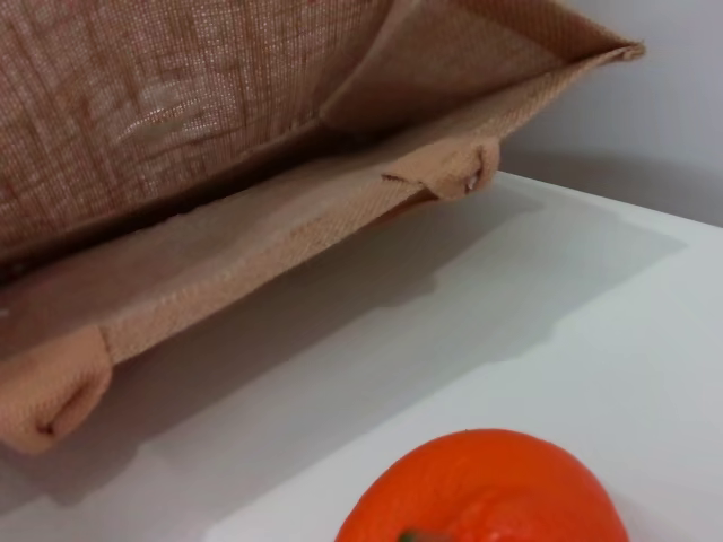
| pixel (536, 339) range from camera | 312 millimetres |
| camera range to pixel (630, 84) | 420 millimetres |
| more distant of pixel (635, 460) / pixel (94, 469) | Pixel (94, 469) |
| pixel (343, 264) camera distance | 399 millimetres |
